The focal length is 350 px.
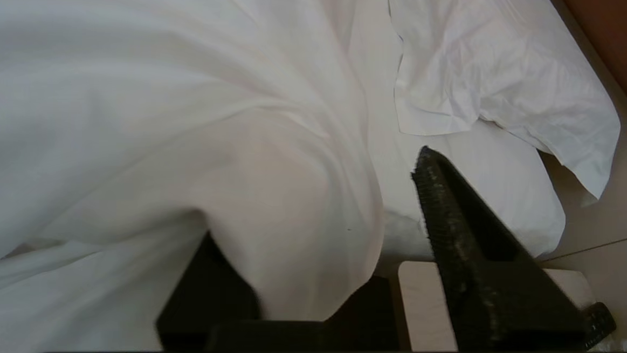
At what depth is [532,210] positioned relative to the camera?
0.51 m

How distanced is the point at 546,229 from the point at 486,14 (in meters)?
0.34

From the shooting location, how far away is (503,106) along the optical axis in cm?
46.9

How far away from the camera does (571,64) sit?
50.4cm

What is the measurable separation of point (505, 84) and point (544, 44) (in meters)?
0.11

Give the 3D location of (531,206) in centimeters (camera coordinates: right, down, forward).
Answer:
(32.7, 4.5, 51.2)

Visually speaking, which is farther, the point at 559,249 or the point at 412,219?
the point at 559,249

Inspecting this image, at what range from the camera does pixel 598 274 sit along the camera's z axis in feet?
2.08

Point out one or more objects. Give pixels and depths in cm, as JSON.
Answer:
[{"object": "pillow", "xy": [495, 78], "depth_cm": 42.7}]

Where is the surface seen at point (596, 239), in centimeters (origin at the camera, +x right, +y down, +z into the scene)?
(53.7, 12.1, 64.3)

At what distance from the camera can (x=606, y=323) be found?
603 millimetres

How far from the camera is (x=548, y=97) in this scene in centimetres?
47.9

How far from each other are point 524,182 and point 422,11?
0.29 metres

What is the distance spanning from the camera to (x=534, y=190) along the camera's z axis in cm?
52.1

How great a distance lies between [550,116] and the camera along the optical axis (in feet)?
1.64

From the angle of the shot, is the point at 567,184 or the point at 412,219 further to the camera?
the point at 567,184

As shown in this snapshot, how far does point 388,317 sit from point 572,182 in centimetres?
50.1
